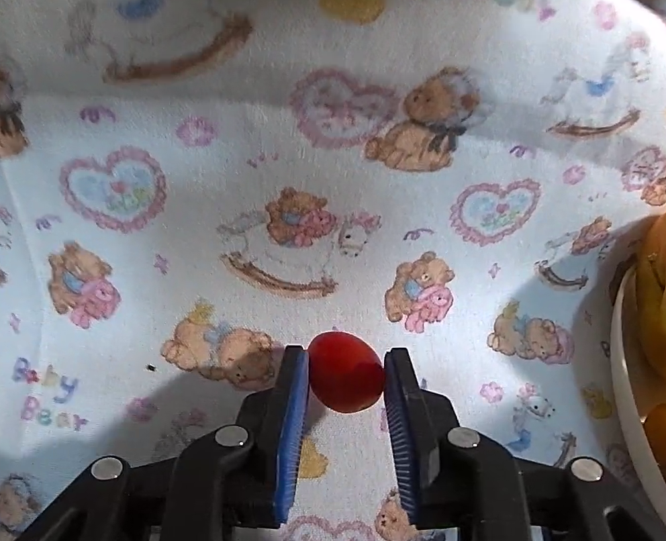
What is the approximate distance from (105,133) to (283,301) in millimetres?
85

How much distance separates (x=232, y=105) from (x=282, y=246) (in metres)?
0.054

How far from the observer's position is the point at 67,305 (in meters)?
0.133

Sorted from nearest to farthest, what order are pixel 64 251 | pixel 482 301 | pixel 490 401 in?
pixel 64 251 → pixel 490 401 → pixel 482 301

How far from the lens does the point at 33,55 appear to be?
2.95 inches

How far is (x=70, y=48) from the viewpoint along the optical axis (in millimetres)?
77

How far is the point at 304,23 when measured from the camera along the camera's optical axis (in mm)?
84

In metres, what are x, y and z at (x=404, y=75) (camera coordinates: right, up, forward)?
(0.019, 0.051, 0.097)

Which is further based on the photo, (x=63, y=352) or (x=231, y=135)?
(x=63, y=352)

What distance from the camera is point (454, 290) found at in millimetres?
164

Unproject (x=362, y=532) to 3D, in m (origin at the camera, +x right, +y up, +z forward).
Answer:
(0.009, -0.083, 0.111)

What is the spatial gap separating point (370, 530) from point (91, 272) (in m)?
0.129

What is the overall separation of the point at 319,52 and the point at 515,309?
0.457ft

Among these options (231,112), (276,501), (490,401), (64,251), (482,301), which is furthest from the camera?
(482,301)

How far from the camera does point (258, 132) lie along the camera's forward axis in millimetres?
106

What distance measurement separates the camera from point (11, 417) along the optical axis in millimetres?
109

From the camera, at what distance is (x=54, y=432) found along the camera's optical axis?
0.112 meters

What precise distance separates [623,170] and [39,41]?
0.656 feet

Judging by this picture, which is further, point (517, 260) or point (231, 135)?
point (517, 260)

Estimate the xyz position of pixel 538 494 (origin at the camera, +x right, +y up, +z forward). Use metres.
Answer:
(0.039, -0.043, 0.063)

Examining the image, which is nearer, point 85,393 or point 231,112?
point 231,112

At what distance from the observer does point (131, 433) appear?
4.71 inches
